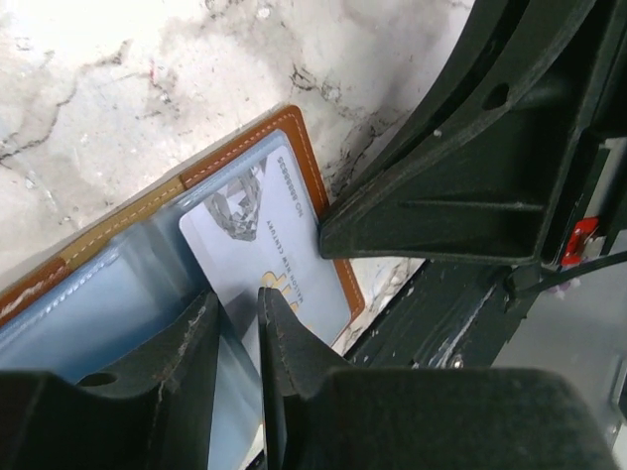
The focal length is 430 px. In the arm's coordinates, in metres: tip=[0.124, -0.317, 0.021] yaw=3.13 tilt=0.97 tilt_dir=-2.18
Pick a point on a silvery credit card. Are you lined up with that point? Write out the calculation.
Silvery credit card: at (254, 243)
Spot straight below the gripper: (237, 296)
Gap right in the picture ≈ 0.008 m
Gap up in the picture ≈ 0.018 m
Picture right, in the arm's axes = (cos(yaw), sin(yaw)) = (cos(3.13), sin(3.13)) = (-1.000, 0.012)
Picture up, in the arm's axes = (-sin(yaw), cos(yaw)) = (-0.012, -1.000)
Move = gap right × picture right + gap up × picture up = 0.008 × (-1.000, 0.012) + 0.018 × (-0.012, -1.000) = (-0.008, -0.018) m
New position = tip + move = (0.124, -0.317) + (-0.008, -0.018) = (0.116, -0.335) m
Distance to move = √((-0.008)² + (-0.018)²) = 0.01970 m
Lined up (within 0.02 m)? 0.01970 < 0.02, so yes
